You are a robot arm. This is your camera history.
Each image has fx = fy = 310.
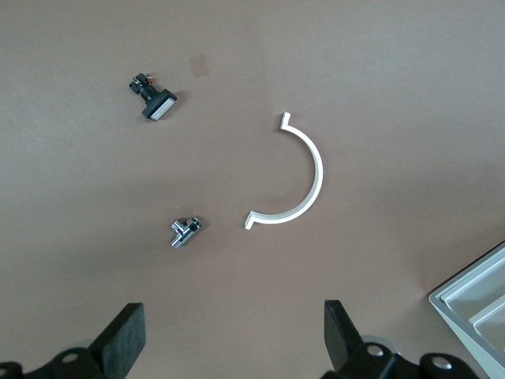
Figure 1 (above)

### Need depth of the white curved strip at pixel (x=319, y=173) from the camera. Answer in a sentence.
The estimated depth of the white curved strip at pixel (x=319, y=173) from the camera is 48.5 centimeters.

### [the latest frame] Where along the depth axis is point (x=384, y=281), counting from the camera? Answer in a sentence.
Relative to the camera, point (x=384, y=281) sits at a depth of 55.5 centimeters.

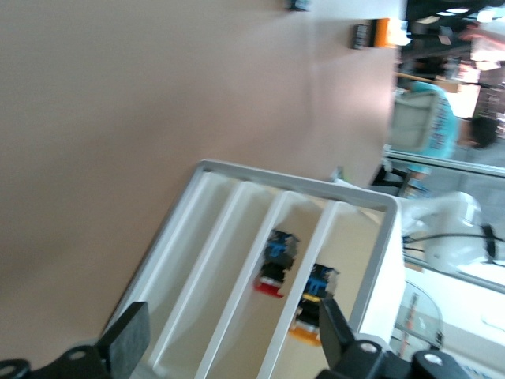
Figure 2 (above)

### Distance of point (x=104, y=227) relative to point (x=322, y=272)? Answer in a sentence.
The direct distance between point (x=322, y=272) and point (x=104, y=227) works out to 26.0 centimeters.

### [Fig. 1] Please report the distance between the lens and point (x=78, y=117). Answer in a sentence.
Relative to the camera, point (x=78, y=117) sits at a depth of 47.3 centimeters.

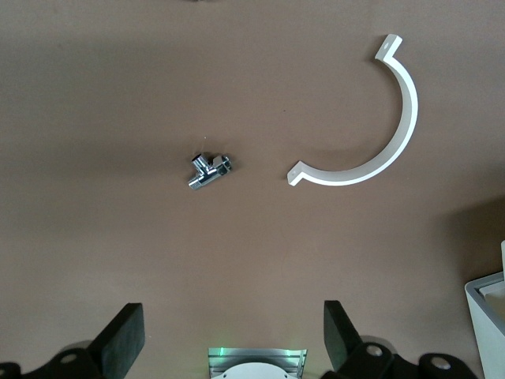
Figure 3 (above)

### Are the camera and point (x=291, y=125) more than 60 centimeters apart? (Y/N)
N

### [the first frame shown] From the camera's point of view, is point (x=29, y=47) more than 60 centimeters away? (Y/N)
N

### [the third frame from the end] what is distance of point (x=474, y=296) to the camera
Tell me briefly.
From the lens, point (x=474, y=296) is about 51.1 centimeters away.

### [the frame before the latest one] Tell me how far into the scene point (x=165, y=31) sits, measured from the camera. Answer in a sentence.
The estimated depth of point (x=165, y=31) from the camera is 36.7 centimeters.

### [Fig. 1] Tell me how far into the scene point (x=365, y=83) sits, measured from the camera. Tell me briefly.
The depth at point (x=365, y=83) is 47.2 centimeters.

